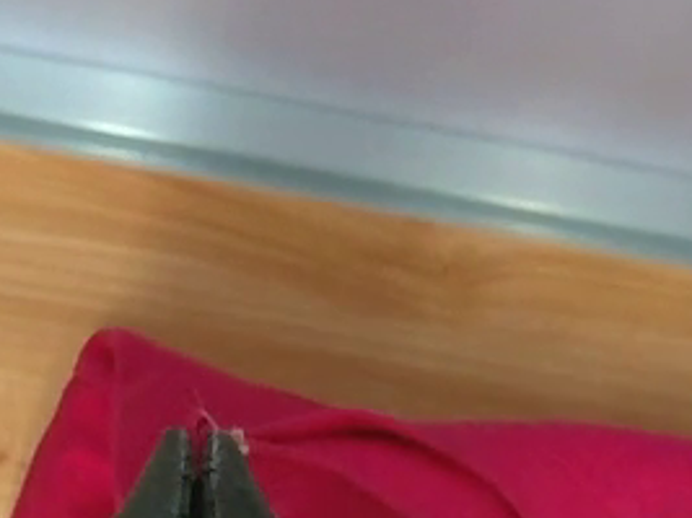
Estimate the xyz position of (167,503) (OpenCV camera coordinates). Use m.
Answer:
(-0.021, 0.028, 0.114)

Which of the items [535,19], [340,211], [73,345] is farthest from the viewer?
[340,211]

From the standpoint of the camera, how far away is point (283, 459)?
0.887 ft

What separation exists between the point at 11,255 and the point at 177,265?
0.164ft

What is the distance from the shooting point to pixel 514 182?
1.103 feet

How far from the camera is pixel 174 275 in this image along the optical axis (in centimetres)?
30.4

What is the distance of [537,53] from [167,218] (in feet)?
0.38

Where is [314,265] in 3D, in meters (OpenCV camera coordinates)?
(-0.010, 0.002, 0.315)

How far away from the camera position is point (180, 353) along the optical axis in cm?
29.7

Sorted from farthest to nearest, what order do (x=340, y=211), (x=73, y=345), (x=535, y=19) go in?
1. (x=340, y=211)
2. (x=73, y=345)
3. (x=535, y=19)

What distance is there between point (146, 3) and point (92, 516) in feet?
0.47

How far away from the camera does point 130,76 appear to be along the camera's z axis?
31.5 centimetres

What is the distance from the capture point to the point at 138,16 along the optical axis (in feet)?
0.94

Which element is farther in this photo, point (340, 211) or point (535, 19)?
point (340, 211)

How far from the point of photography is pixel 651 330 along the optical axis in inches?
13.13

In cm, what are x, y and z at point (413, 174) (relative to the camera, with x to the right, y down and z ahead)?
(2.0, -2.6, 33.2)

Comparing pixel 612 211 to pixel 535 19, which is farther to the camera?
pixel 612 211

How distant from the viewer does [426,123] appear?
32.6 cm

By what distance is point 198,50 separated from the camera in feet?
0.98

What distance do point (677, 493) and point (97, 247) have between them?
18.1cm

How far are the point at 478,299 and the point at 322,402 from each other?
60mm

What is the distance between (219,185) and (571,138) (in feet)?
0.36
